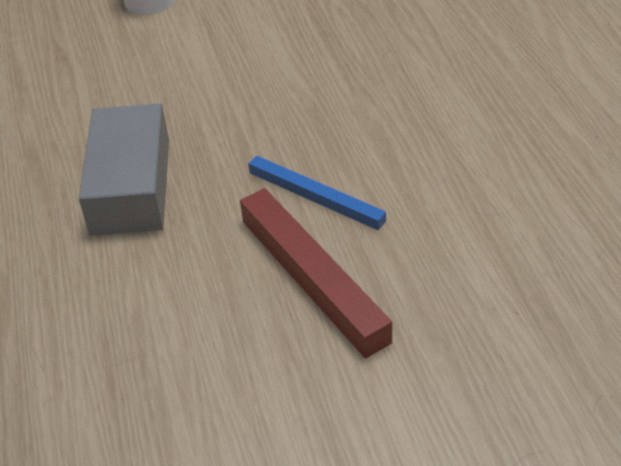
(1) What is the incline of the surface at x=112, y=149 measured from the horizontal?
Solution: around 0°
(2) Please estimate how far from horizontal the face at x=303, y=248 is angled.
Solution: around 0°
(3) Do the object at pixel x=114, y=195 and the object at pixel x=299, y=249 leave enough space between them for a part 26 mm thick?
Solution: yep
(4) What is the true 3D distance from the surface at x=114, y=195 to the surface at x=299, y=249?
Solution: around 110 mm
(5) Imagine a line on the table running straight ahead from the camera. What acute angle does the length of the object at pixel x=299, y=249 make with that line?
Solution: around 30°
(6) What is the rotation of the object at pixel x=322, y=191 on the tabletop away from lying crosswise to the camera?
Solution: around 35°
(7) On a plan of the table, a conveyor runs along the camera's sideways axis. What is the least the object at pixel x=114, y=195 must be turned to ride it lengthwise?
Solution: around 87°
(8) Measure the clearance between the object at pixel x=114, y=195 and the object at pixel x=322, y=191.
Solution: around 51 mm
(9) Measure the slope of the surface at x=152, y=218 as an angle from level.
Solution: around 90°
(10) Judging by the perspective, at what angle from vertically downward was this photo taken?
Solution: around 44°
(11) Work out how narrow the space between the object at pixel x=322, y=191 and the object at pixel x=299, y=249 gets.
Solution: around 20 mm
